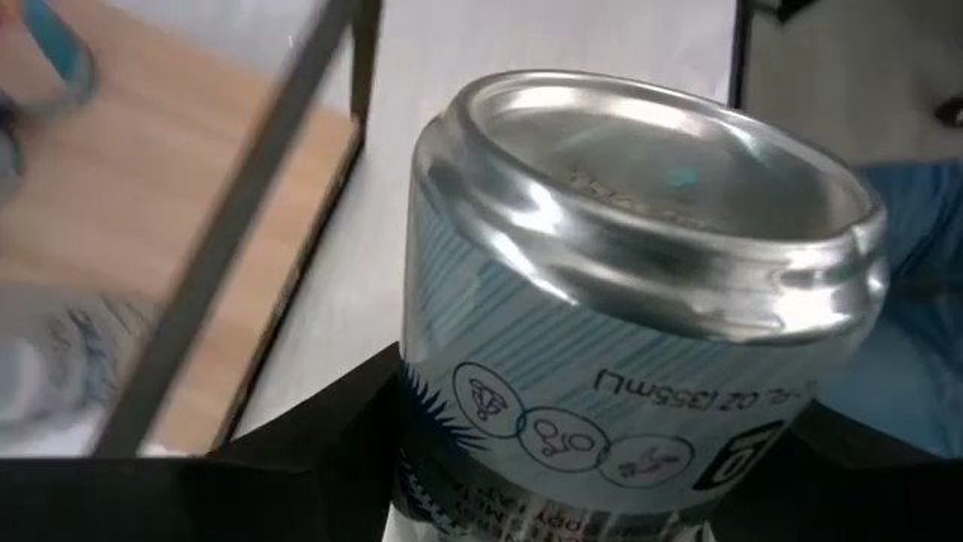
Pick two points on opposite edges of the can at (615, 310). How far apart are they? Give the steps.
Physical span: about 6.1 cm
Endpoints: (405, 299), (873, 324)
Span in pixels = sqrt((873 - 405)^2 + (324 - 299)^2) = 469 px
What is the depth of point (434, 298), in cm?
6.5
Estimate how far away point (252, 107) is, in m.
0.265
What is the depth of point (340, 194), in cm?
31.4
